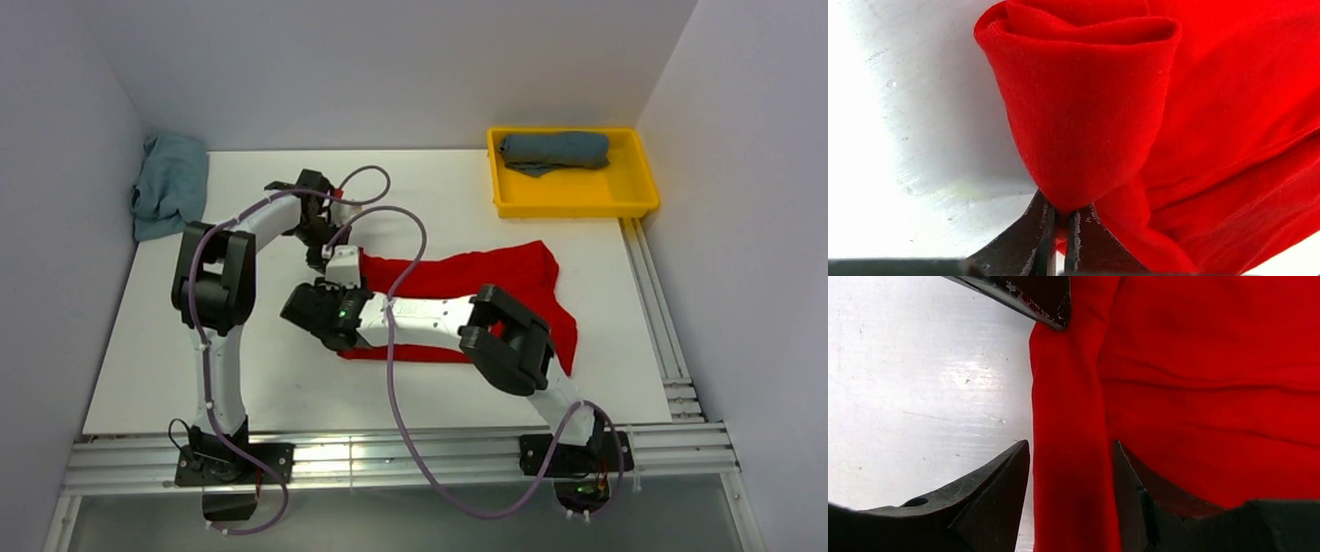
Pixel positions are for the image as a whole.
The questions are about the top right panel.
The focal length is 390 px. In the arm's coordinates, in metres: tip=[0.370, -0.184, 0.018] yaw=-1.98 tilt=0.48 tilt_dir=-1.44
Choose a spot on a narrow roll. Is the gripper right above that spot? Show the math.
Narrow roll: at (1080, 96)
Spot straight below the gripper: (1060, 181)
Gap right in the picture ~ -0.003 m
Gap up in the picture ~ 0.051 m
Picture right, in the arm's axes = (cos(yaw), sin(yaw)) = (cos(-1.98), sin(-1.98)) = (-0.398, -0.917)
Picture up, in the arm's axes = (-sin(yaw), cos(yaw)) = (0.917, -0.398)
Move = gap right * picture right + gap up * picture up = -0.003 * (-0.398, -0.917) + 0.051 * (0.917, -0.398) = (0.048, -0.018) m
Goal = tip + move = (0.370, -0.184) + (0.048, -0.018) = (0.418, -0.202) m
Distance to move = sqrt(0.048**2 + (-0.018)**2) = 0.051 m
Lined up (within 0.02 m)? 0.051 >= 0.02, so no
